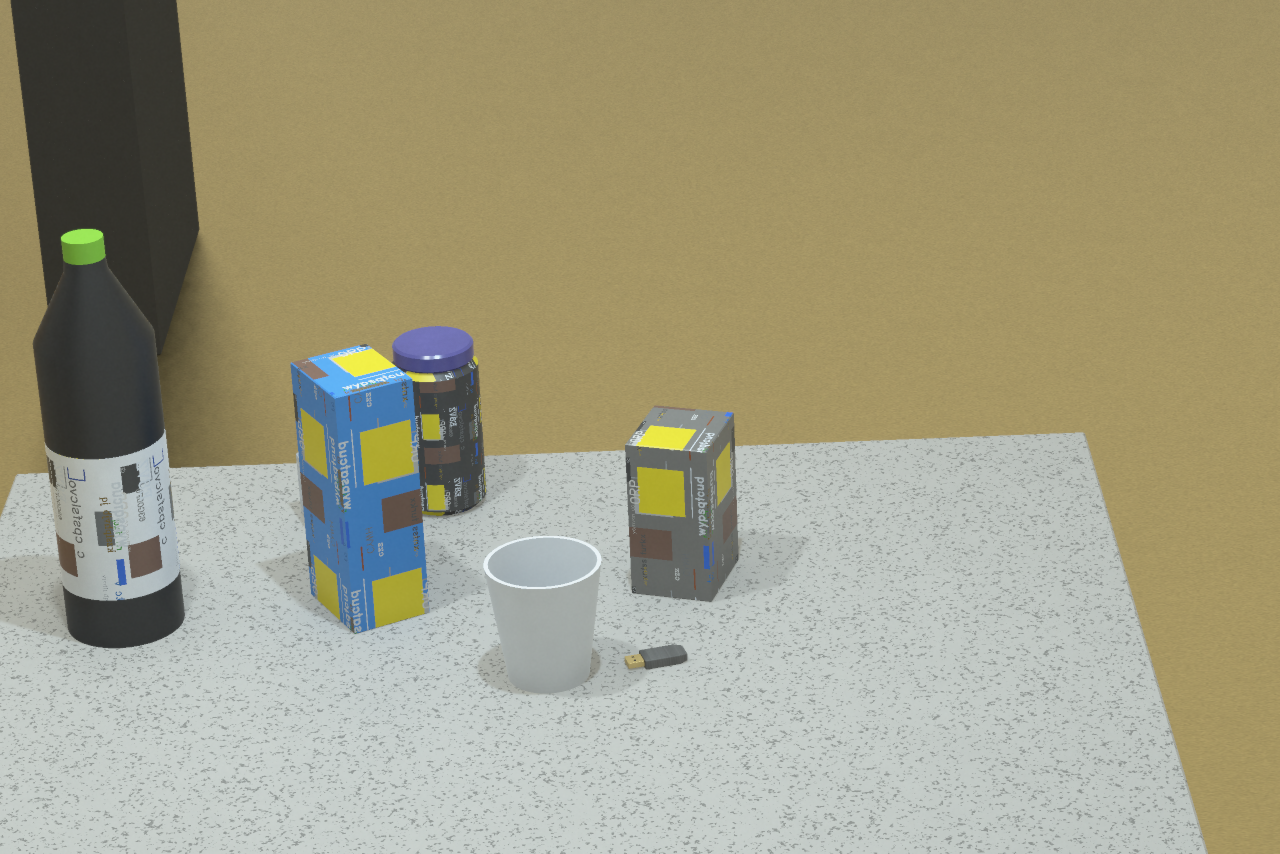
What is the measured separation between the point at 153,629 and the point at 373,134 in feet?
10.512

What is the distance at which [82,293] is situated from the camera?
2474 mm

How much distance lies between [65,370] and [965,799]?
71.1 centimetres

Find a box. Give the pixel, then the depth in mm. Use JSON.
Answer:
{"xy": [360, 487], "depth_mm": 2529}

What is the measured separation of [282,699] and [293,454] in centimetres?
210.2

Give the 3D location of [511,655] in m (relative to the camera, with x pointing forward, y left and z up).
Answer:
(2.472, 0.092, -0.163)

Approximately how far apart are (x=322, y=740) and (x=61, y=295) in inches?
14.66

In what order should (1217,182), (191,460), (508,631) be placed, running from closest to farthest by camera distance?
(508,631), (191,460), (1217,182)

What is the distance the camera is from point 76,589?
2.558 metres

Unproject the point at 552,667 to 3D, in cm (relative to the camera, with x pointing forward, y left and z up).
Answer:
(246.5, 6.2, -17.2)

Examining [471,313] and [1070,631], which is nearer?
[1070,631]

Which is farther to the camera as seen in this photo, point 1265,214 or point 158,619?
point 1265,214

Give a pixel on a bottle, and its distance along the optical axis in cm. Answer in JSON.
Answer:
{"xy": [107, 456], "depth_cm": 250.3}

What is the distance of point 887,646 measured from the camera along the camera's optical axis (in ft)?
8.269

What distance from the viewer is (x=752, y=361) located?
479.0 cm

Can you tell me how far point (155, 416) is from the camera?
252.0 centimetres

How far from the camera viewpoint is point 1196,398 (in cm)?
461.6

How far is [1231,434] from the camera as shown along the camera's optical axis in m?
4.508

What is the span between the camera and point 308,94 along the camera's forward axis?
591.0cm
